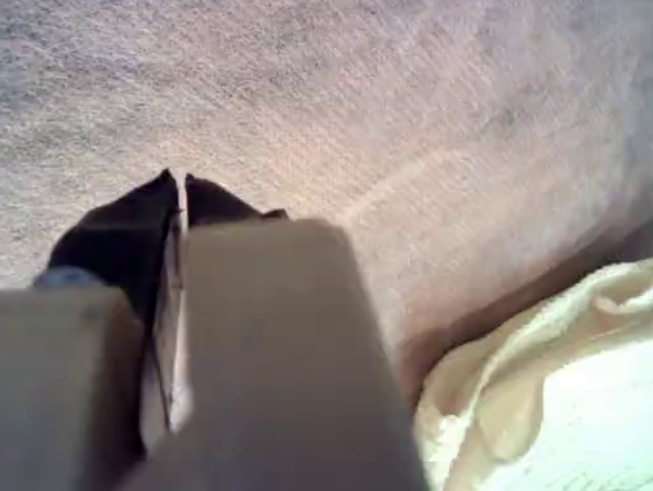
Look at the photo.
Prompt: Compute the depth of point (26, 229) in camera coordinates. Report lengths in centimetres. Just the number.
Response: 8.7

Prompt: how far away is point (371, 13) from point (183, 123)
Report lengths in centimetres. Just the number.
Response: 3.9

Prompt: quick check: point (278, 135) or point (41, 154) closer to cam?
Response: point (41, 154)

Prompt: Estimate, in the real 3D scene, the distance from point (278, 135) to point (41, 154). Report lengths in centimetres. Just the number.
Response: 3.9

